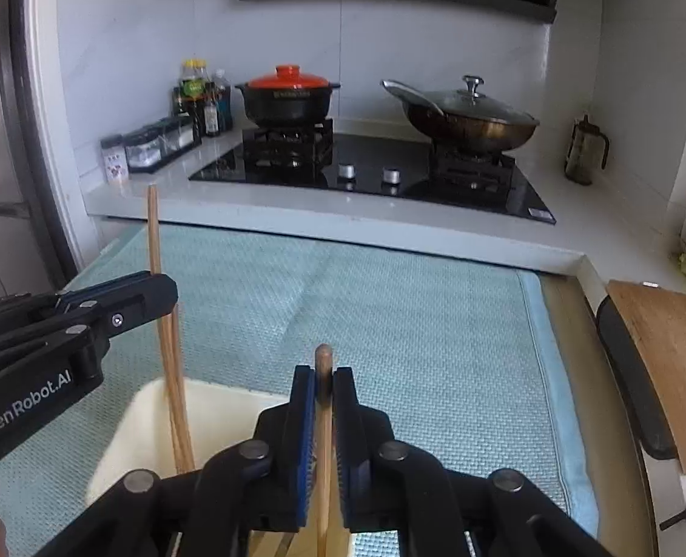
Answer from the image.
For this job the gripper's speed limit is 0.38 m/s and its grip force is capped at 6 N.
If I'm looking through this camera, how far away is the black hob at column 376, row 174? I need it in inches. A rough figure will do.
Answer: The camera is 30 in from the black hob at column 376, row 174.
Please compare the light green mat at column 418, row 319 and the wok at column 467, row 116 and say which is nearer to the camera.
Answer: The light green mat is nearer.
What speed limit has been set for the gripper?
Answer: The gripper's speed limit is 0.38 m/s.
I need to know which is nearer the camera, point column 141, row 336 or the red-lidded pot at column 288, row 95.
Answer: That's point column 141, row 336.
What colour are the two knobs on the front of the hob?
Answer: Silver
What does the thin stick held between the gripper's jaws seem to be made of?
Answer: Wood or bamboo
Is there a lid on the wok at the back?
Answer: Yes, it has a lid.
